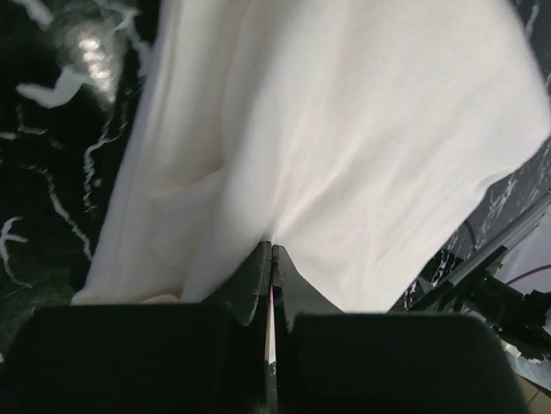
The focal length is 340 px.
> Current distance from fingertips to the white cloth at (x=339, y=131)? Roughly is fine. Spell it out.
six centimetres
